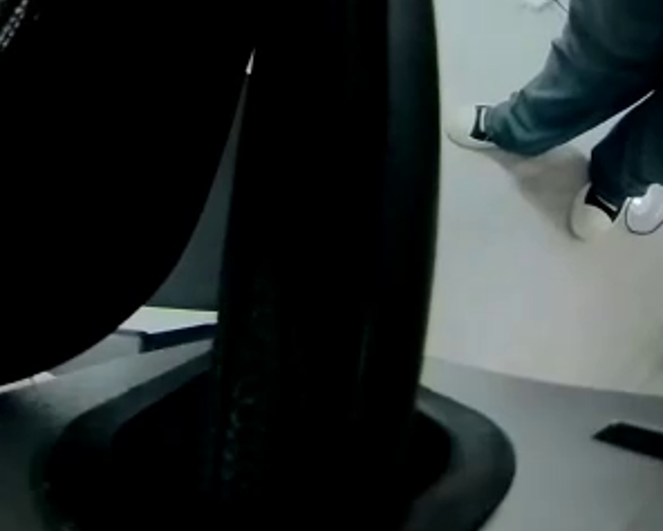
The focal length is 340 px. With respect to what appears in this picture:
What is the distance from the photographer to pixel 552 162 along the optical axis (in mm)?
914

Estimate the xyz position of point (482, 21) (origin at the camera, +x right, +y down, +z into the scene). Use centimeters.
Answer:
(54.8, -77.5, 92.1)

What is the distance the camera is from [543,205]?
92.6cm

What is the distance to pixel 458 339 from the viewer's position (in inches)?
38.44

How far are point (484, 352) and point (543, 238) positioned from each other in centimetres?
35.5

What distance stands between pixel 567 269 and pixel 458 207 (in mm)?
365

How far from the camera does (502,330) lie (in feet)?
3.13

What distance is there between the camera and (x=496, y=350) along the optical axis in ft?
3.13

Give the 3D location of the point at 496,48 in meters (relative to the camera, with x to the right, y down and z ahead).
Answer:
(0.568, -0.664, 0.921)

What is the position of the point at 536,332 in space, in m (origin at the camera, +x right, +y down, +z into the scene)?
(0.573, 0.208, 0.936)

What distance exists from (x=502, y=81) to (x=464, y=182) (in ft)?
1.16

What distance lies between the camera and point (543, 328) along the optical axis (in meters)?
0.93

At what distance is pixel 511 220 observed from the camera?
947 millimetres

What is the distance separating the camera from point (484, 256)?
3.161ft

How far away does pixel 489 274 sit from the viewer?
3.156 ft
